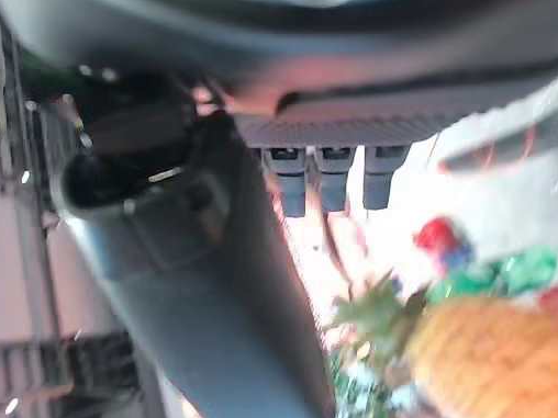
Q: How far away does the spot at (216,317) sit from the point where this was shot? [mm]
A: 66 millimetres.
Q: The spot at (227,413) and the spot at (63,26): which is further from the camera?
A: The spot at (227,413).
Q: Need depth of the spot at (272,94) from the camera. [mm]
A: 60 millimetres.
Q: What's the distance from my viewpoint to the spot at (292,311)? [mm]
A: 76 millimetres.
